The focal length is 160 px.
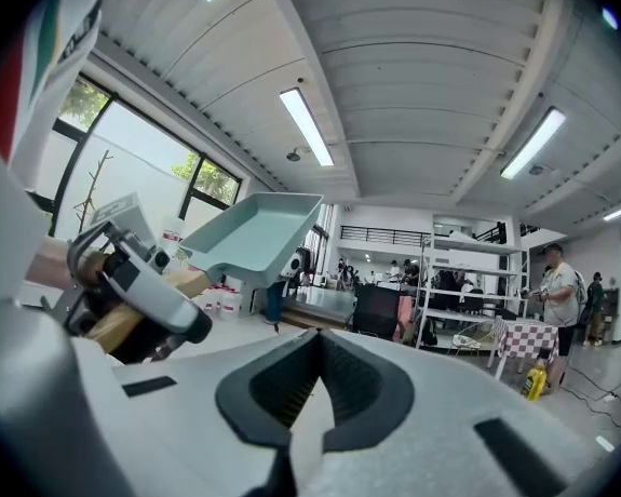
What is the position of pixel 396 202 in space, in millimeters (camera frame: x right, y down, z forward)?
(1831, -992, 3133)

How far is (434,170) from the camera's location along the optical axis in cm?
217.7

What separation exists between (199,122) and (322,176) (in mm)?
2447

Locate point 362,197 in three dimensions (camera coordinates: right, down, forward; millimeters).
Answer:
(1132, -1136, 3380)

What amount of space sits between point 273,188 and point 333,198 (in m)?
1.429

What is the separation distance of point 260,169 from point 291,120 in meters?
1.509

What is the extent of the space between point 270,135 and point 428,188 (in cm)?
309.8

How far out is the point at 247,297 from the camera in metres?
2.883

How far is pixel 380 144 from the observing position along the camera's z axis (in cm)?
204.8

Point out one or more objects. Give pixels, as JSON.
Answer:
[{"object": "pan", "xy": [256, 233]}]

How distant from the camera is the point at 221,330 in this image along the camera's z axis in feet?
7.011

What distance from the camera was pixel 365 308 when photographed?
1695 mm

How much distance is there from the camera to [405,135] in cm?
175.5

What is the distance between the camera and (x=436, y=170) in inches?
85.24

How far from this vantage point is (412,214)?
18.372ft

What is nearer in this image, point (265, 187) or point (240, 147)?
point (240, 147)

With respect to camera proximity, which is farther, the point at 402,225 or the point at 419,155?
the point at 402,225
